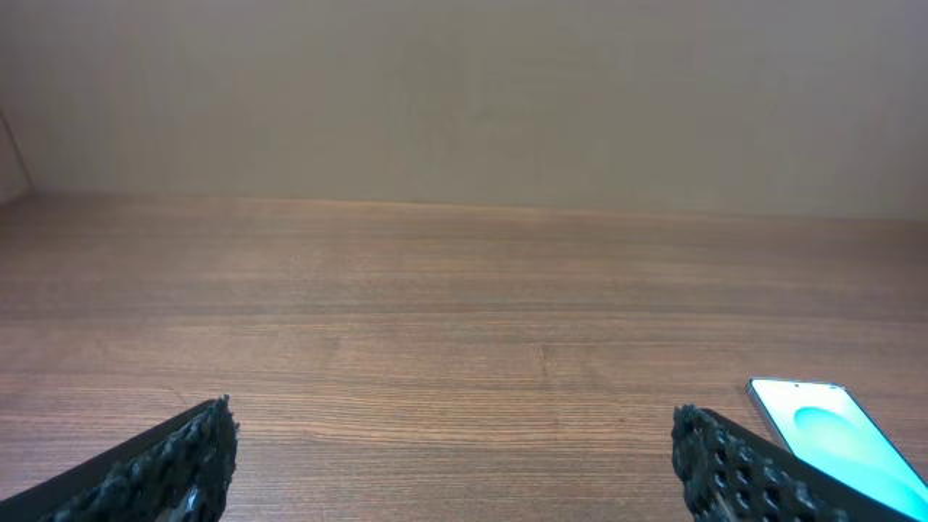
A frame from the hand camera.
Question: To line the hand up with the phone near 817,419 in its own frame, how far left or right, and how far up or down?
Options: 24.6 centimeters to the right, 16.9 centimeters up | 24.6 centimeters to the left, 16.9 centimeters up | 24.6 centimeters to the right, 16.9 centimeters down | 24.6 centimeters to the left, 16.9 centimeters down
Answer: 24.6 centimeters to the right, 16.9 centimeters down

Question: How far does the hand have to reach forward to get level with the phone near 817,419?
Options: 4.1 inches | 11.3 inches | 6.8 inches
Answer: 6.8 inches

